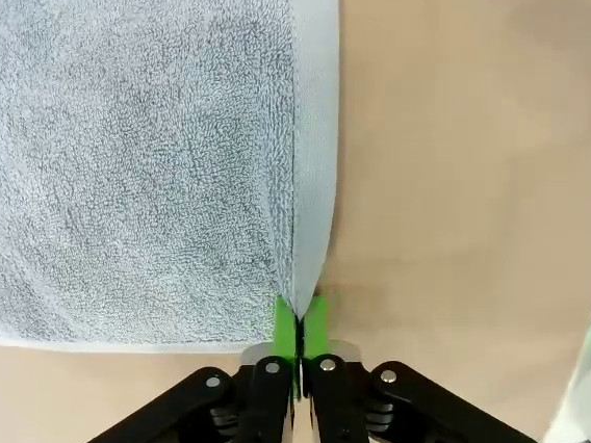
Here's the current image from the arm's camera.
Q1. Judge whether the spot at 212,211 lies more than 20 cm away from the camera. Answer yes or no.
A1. no

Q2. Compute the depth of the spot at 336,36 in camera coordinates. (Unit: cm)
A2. 12.1 cm

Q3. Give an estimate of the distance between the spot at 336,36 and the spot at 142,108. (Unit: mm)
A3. 77 mm

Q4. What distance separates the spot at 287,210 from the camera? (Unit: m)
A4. 0.142 m

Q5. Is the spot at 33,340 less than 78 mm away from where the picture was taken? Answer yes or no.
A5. no

